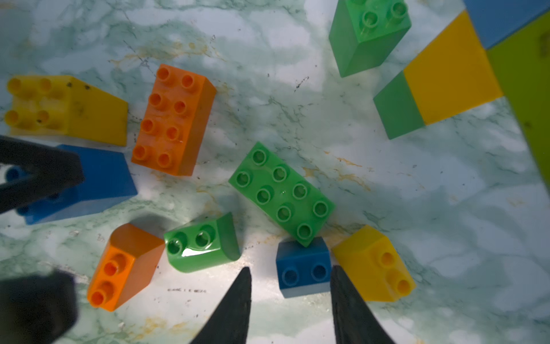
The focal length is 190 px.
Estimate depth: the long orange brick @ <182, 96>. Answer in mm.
The long orange brick @ <182, 96> sits about 126 millimeters away.
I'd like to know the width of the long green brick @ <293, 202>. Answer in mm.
I'd estimate 31 millimeters.
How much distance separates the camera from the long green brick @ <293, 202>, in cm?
Depth: 12.2 centimeters.
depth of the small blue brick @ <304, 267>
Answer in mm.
Its depth is about 110 millimeters.
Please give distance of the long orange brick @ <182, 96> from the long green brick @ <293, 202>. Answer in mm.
~97 millimeters
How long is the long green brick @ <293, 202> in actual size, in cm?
It's 6.3 centimeters long.
